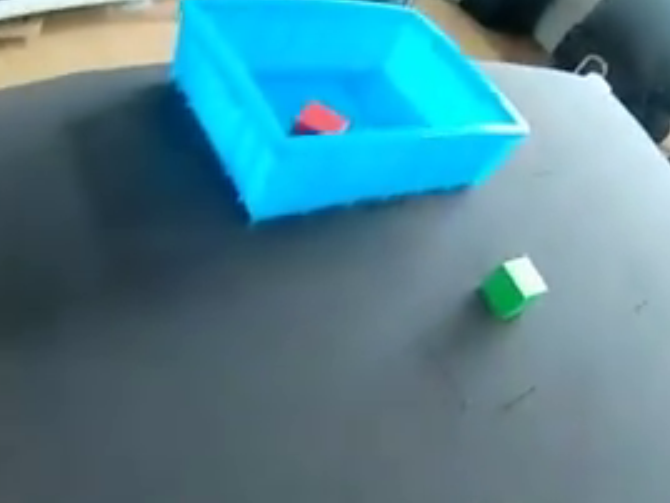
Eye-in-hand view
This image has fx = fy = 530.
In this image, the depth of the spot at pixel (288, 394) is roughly 25.6 cm.
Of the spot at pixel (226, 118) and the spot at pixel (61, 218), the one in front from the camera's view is the spot at pixel (61, 218).
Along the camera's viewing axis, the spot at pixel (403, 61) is 47.2 cm out.
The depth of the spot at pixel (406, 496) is 24.4 cm.
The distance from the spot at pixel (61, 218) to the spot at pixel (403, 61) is 33.6 cm.
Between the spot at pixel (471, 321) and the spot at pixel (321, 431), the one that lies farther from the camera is the spot at pixel (471, 321).
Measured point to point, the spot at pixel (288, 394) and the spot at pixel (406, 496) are 8.0 cm apart.
